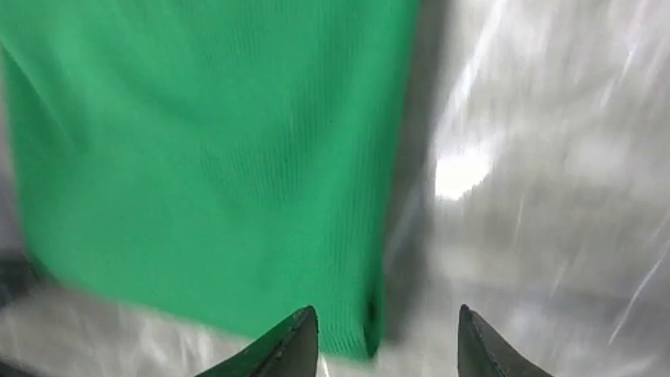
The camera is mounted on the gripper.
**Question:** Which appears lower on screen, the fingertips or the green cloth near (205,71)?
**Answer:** the fingertips

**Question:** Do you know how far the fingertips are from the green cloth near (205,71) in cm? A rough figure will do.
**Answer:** 10

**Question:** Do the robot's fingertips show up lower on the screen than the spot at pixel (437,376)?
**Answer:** no

